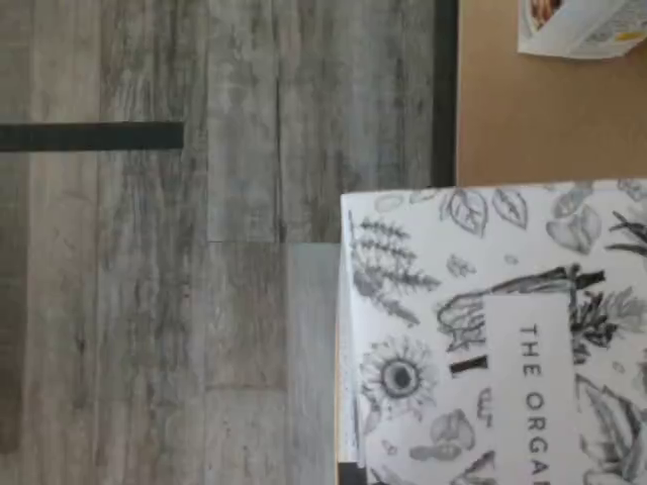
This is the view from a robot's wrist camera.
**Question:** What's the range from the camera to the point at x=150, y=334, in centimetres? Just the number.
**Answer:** 40.4

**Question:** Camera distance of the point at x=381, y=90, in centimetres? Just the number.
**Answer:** 41.3

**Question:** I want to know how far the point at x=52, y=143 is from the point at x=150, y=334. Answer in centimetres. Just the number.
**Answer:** 14.3

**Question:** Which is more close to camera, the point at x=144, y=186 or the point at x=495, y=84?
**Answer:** point at x=495, y=84

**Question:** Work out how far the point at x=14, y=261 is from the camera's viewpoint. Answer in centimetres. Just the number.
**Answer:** 40.5

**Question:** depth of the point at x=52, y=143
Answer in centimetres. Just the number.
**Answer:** 40.9

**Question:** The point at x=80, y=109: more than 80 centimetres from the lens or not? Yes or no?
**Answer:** No

